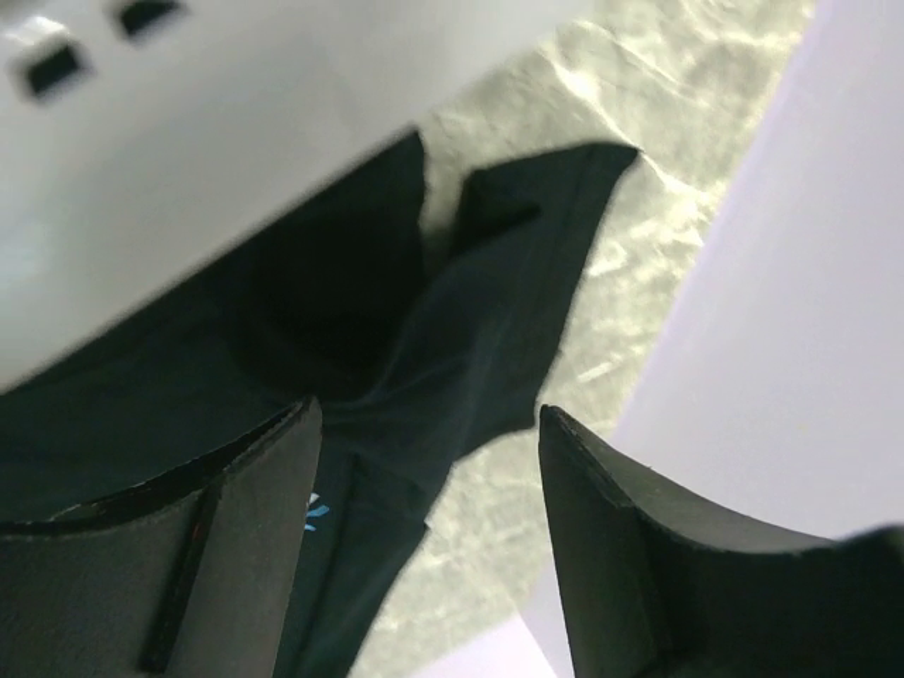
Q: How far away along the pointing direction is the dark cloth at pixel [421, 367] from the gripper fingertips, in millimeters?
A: Around 49 mm to go.
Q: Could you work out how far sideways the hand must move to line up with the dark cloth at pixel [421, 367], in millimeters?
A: It's 6 mm left.
